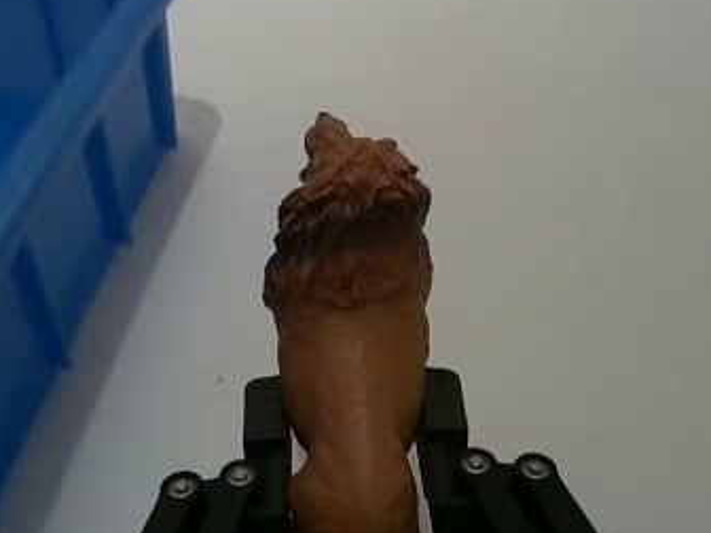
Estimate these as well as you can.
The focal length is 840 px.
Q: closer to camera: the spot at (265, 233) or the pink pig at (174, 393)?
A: There isn't a pink pig in this view.
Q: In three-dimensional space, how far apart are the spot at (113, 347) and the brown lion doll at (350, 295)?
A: 10.6 cm
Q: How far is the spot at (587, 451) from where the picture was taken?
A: 23.0 cm
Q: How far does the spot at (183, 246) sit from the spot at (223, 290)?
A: 2.2 cm
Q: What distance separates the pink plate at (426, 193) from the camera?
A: I can't tell, because I don't see any pink plate.
